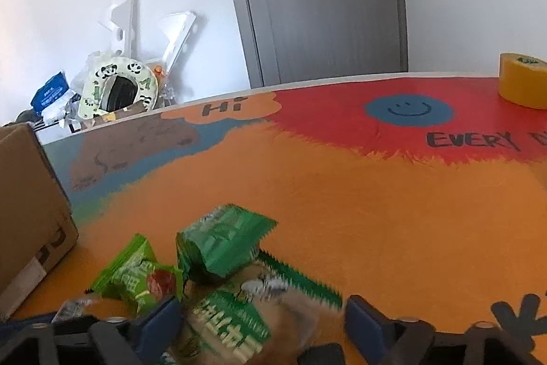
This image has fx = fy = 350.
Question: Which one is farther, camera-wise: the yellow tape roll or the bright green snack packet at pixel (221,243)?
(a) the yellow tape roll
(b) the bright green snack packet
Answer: (a)

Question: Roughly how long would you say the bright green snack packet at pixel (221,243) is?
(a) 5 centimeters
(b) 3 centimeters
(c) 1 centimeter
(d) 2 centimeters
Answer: (a)

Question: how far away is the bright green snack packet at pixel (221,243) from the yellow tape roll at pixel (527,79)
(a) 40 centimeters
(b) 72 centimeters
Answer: (a)

